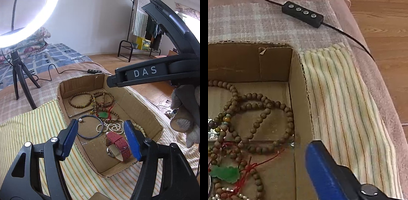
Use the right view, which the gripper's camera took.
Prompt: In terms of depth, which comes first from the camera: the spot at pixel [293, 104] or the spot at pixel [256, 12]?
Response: That's the spot at pixel [293, 104].

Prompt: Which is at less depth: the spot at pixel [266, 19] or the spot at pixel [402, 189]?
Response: The spot at pixel [402, 189], by the look of it.

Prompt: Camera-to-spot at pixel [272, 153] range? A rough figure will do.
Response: The spot at pixel [272, 153] sits about 24 cm away.

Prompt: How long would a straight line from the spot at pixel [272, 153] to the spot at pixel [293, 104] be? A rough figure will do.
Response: Estimated: 6 cm.

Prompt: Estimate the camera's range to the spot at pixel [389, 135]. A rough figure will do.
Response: 28 cm from the camera.

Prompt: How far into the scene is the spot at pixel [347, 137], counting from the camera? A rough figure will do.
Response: Its depth is about 26 cm.

